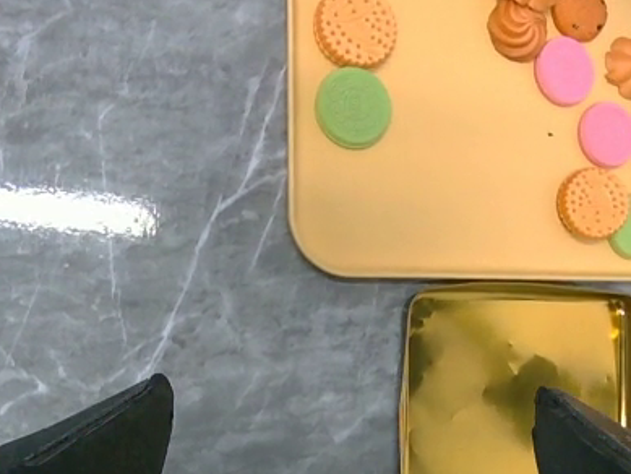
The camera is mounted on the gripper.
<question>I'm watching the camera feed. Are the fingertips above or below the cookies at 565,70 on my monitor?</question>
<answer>below</answer>
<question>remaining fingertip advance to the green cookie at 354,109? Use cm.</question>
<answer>approx. 24.4 cm</answer>
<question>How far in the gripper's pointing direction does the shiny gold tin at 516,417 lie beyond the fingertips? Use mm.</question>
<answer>approx. 134 mm</answer>
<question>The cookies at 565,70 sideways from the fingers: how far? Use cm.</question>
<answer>right 12.7 cm</answer>
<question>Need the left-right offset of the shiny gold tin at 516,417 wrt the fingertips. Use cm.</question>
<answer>right 9.5 cm</answer>
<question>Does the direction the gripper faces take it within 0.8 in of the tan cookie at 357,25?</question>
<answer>no</answer>
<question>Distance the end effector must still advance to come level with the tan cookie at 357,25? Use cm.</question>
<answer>approx. 27.9 cm</answer>
